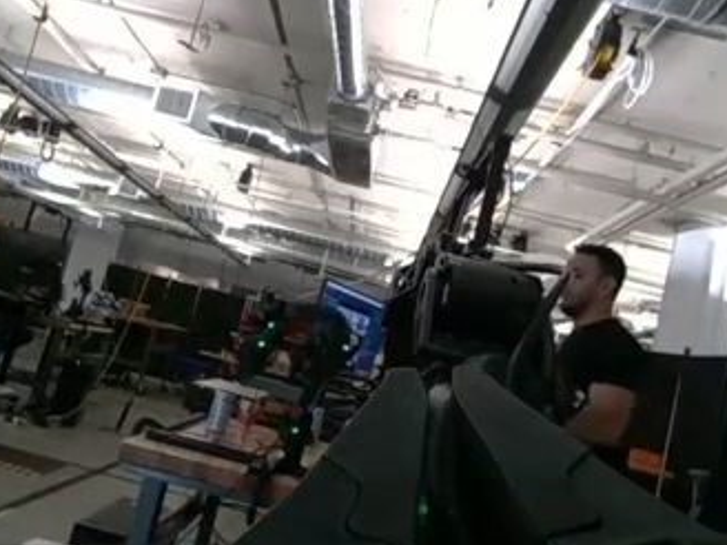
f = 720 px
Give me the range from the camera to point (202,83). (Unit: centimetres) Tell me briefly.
The distance between the lens and point (202,83) is 490.4 cm.
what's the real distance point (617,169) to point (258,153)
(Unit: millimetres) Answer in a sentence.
The direct distance between point (617,169) and point (258,153) works out to 2415 mm.
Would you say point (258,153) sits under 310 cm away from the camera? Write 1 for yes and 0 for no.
0
